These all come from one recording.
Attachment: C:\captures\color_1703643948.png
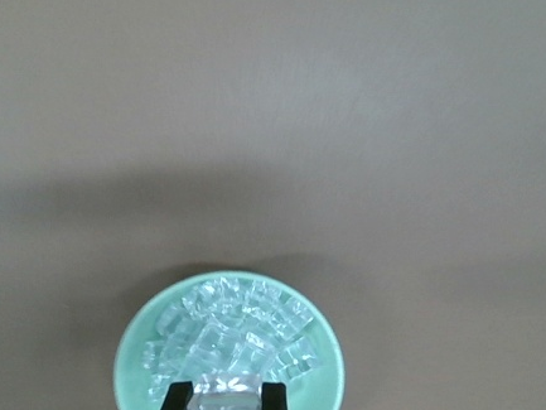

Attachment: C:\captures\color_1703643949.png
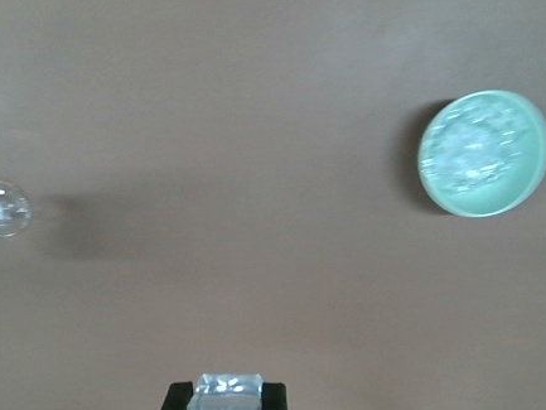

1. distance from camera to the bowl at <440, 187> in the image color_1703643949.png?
~562 mm.
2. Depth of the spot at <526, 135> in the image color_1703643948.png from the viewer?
~326 mm.
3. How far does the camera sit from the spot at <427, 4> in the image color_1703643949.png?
~551 mm.
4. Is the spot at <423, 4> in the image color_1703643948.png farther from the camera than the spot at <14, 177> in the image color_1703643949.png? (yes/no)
No.
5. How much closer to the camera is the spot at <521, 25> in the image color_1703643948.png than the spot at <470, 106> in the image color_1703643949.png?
227 mm.
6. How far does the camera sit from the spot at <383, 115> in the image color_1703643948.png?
~320 mm.
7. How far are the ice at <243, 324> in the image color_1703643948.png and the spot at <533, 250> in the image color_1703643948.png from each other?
~205 mm.
